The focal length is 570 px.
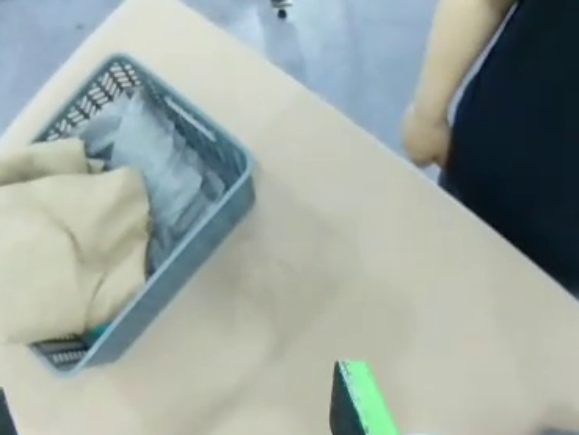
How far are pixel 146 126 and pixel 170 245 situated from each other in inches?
5.28

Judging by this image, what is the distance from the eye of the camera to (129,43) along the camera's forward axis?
77.7cm

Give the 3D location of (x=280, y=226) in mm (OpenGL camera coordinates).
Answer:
(-12, -11, -694)

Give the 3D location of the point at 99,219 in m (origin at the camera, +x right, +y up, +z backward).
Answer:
(-0.190, 0.000, -0.546)

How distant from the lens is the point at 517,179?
0.645 meters

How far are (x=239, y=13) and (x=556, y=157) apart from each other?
4.387ft

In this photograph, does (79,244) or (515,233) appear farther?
(515,233)

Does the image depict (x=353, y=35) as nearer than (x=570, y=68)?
No

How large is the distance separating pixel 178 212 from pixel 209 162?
10.1cm

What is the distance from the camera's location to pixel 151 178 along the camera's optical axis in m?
0.606

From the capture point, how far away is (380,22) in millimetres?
1678

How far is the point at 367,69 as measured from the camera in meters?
1.644

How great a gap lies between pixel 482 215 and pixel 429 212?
0.431ft

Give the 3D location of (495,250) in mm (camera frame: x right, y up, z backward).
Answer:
(251, -39, -662)

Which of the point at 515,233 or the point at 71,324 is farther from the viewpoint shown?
the point at 515,233

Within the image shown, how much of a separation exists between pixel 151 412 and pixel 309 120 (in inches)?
16.52

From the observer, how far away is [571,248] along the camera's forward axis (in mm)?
657

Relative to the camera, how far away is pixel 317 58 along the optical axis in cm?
166.7

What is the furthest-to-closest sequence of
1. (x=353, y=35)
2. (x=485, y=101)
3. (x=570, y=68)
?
(x=353, y=35), (x=485, y=101), (x=570, y=68)

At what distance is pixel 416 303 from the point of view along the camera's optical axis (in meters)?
0.657

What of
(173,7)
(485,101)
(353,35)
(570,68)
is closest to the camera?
(570,68)

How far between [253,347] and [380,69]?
1187 millimetres

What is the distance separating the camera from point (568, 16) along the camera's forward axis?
441 millimetres
